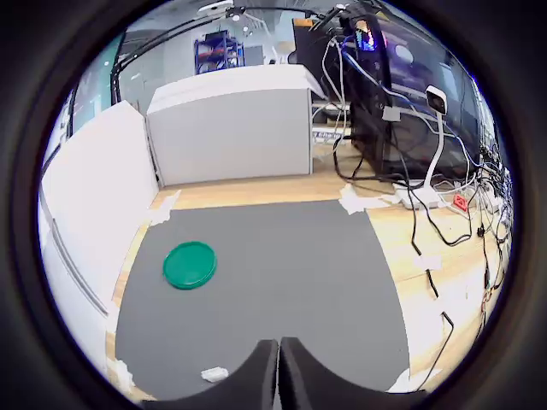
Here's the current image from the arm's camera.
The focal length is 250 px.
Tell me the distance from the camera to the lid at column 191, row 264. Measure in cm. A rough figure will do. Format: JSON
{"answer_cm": 32}
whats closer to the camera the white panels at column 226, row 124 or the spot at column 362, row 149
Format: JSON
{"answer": "white panels at column 226, row 124"}
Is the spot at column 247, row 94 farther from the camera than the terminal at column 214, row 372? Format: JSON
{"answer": true}
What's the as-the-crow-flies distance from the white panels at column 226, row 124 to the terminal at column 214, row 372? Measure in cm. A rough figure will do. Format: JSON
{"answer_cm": 41}
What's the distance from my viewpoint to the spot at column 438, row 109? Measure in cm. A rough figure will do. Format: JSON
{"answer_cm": 28}
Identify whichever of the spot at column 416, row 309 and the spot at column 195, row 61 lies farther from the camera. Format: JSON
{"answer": "spot at column 195, row 61"}
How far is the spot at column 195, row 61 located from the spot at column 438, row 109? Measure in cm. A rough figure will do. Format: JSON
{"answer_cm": 418}
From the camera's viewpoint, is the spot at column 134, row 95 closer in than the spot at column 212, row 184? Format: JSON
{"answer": false}
